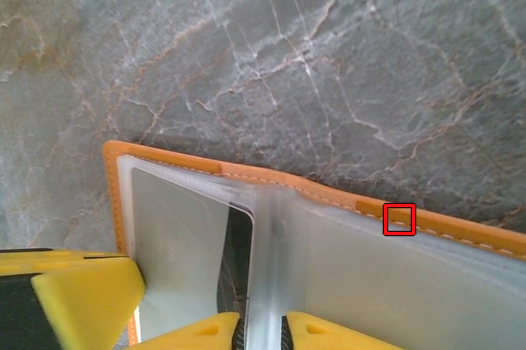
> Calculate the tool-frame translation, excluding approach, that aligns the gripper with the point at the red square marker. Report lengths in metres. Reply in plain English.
Needs 0.029 metres to the right and 0.036 metres up to point at the point at the red square marker.
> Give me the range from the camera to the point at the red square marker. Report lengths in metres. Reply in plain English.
About 0.073 metres.
